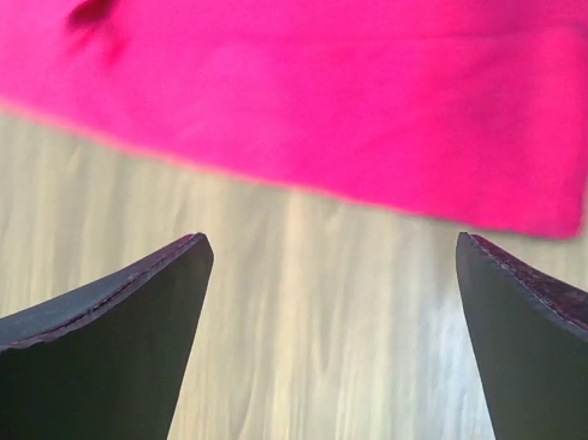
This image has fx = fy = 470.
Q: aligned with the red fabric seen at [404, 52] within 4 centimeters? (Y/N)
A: N
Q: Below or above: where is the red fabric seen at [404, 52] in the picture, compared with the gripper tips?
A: above
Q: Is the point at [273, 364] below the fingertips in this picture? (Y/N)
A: Y
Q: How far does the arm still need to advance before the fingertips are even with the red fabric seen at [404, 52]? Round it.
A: 16 centimeters
